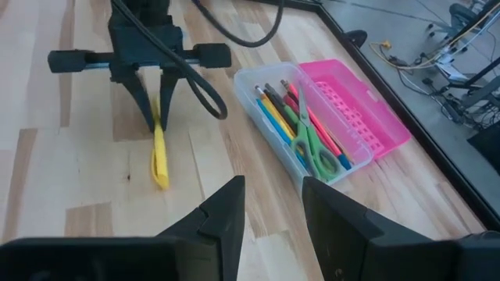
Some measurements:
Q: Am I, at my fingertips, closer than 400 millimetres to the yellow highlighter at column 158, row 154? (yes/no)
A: Yes.
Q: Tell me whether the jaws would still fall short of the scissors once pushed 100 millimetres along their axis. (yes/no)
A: Yes.
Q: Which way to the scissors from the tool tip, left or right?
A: Right.
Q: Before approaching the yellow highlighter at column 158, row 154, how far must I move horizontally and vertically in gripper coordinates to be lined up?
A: 115 millimetres left, 59 millimetres down.
